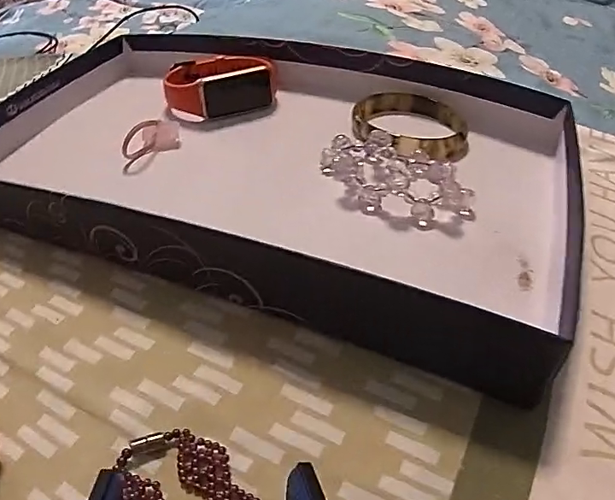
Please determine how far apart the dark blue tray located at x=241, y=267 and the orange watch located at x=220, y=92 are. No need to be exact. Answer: 6 inches
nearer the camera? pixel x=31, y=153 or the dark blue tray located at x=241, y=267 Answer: the dark blue tray located at x=241, y=267
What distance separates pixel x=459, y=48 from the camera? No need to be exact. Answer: 23 inches
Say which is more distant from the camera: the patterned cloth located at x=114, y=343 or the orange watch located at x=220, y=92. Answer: the orange watch
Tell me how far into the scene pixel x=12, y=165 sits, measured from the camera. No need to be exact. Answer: 10 inches
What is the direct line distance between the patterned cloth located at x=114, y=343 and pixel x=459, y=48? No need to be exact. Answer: 22 inches
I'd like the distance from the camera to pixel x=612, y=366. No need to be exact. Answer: 6 inches
